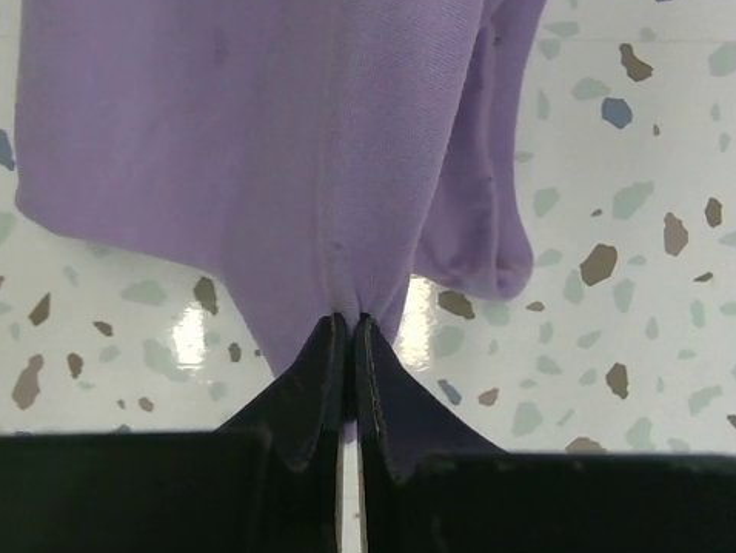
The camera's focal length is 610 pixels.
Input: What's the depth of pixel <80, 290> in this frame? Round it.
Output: 11in
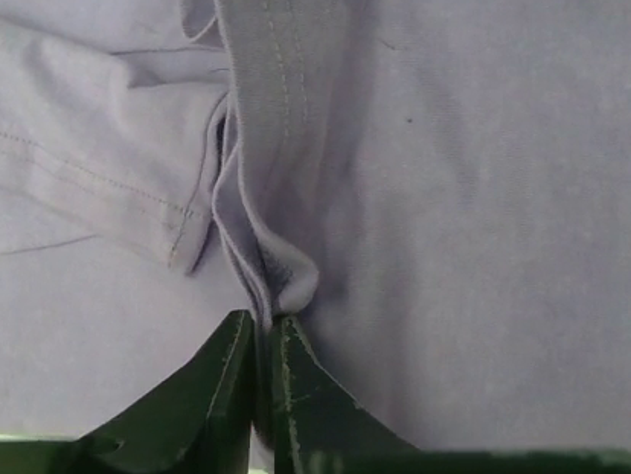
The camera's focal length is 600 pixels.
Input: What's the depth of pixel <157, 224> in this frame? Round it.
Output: 7in
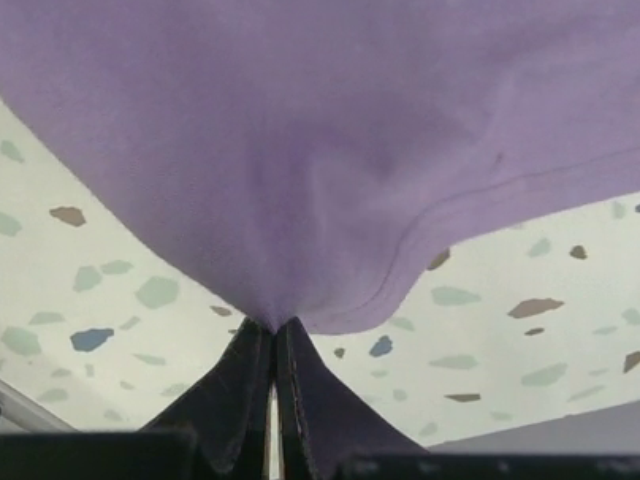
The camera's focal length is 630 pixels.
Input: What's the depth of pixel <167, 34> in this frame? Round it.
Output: 6in
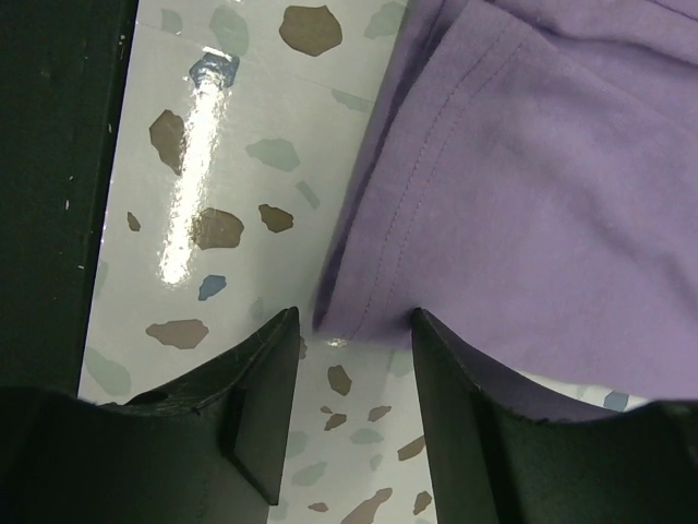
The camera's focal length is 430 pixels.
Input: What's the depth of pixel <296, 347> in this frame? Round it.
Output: 6in
